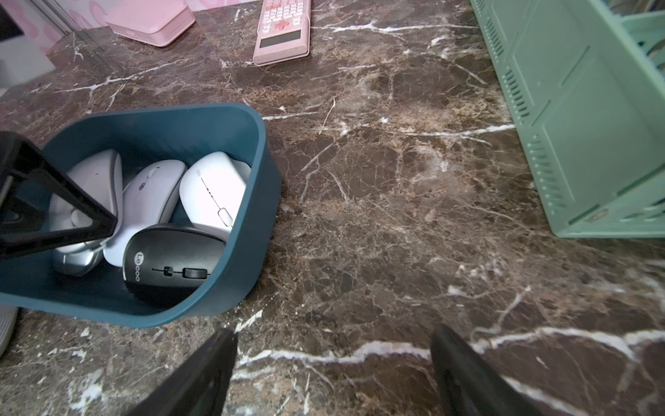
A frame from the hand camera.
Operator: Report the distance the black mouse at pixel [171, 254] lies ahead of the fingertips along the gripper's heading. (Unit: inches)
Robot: The black mouse at pixel [171, 254] is 3.0 in ahead.
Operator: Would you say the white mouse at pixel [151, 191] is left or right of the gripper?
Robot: Left, I think.
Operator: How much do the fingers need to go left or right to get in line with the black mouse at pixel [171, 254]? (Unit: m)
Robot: Around 0.119 m to the left.
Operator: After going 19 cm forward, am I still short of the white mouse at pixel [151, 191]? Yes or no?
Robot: No
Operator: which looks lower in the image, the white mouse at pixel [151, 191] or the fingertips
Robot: The fingertips are lower in the image.
